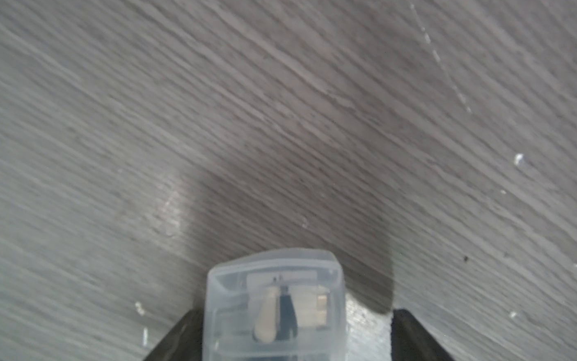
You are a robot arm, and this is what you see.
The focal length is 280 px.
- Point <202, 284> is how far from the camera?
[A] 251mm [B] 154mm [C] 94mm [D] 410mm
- C
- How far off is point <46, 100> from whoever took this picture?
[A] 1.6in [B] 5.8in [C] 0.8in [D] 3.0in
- D
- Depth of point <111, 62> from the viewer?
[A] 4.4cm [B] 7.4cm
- B
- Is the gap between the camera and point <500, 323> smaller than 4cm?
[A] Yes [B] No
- B
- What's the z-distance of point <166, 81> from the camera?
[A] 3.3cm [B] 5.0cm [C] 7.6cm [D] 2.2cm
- C
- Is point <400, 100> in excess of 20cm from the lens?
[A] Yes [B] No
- B
